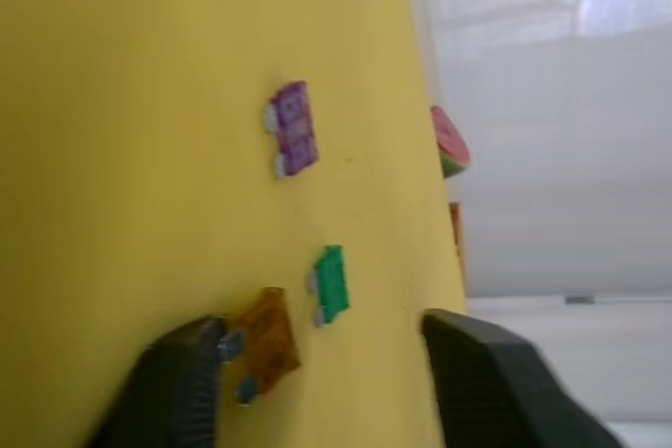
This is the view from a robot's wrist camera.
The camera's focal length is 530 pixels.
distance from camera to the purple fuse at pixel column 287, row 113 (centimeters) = 11
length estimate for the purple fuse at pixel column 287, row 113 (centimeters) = 2
